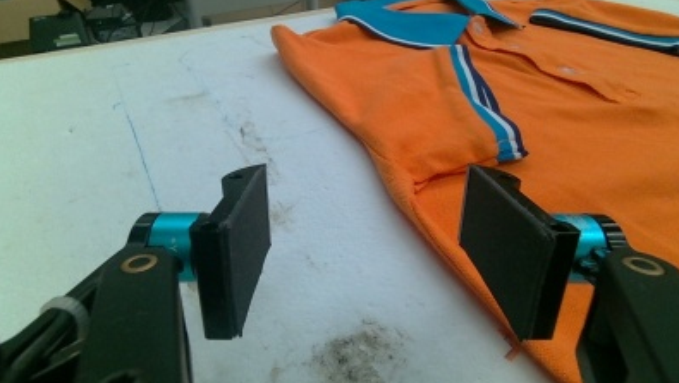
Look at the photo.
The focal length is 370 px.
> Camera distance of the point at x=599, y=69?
0.303 m
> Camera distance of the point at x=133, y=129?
0.225 m
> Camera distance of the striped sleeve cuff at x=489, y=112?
0.226 m
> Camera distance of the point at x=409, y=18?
0.350 m
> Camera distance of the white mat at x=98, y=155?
0.204 m
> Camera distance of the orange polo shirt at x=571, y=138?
0.226 m
